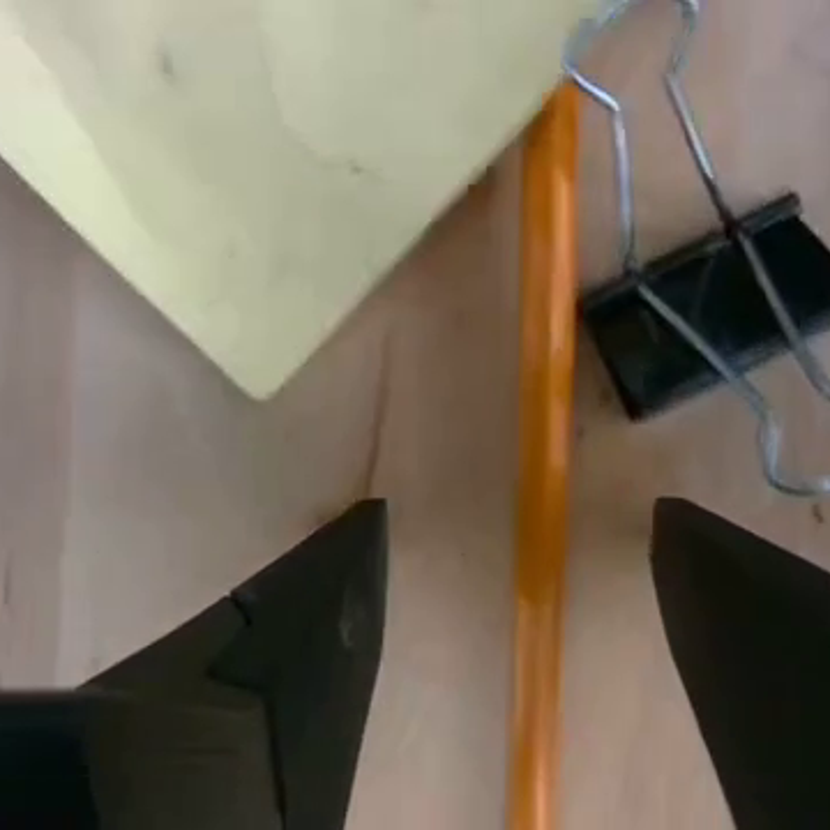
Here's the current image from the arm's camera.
1. In a horizontally mirrored copy of this shot, the orange pencil at x=536, y=416 sits on which side of the black binder clip at x=722, y=300, left or right?
right
2. After swapping the black binder clip at x=722, y=300 with the orange pencil at x=536, y=416, is the orange pencil at x=536, y=416 on the right or left side of the black binder clip at x=722, y=300, as seen by the camera?
right
